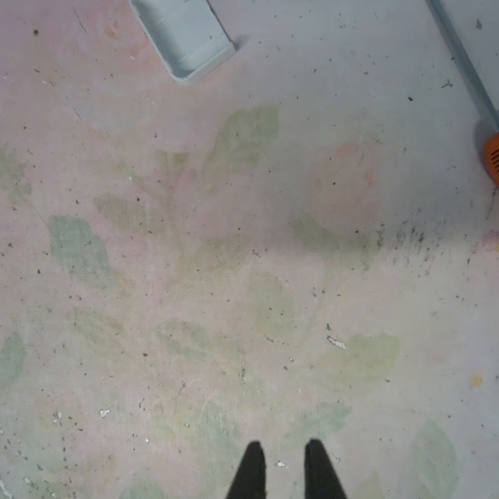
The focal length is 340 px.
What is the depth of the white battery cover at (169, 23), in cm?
18.7
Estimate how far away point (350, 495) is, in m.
0.21
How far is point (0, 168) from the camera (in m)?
0.21
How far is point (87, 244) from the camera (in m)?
0.21
